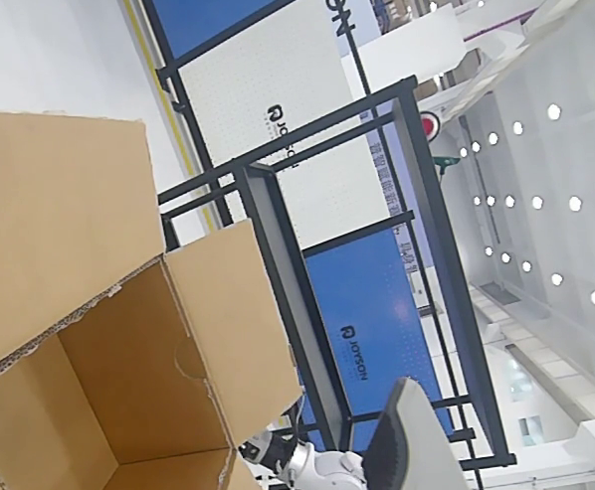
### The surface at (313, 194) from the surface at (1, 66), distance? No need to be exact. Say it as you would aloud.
one hundred ninety-two centimetres

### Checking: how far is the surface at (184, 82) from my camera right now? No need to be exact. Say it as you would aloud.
three hundred thirty-three centimetres

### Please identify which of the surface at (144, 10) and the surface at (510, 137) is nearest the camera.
the surface at (144, 10)

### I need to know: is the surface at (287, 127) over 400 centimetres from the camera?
no

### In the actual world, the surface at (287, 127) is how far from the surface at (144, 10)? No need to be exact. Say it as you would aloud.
one hundred twenty-five centimetres

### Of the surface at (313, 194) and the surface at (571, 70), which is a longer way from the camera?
the surface at (571, 70)

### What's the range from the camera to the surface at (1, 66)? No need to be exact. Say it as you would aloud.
one hundred sixty-seven centimetres

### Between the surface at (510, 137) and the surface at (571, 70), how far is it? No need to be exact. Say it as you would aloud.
one hundred two centimetres

